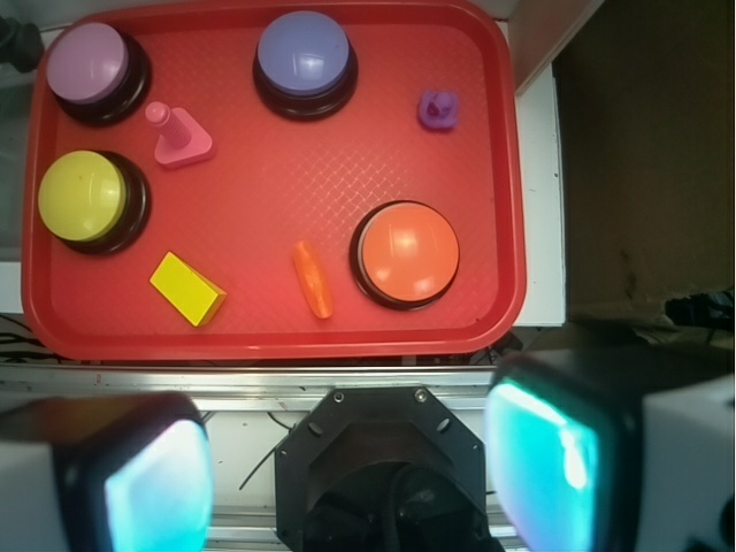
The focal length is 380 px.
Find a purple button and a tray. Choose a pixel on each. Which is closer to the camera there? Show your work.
Purple button: at (304, 62), depth: about 28.3 cm
Tray: at (495, 171), depth: about 31.5 cm
Depths: 28.3 < 31.5
Answer: purple button
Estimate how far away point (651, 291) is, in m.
0.282
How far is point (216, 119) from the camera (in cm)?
31.4
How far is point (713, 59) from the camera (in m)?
0.202
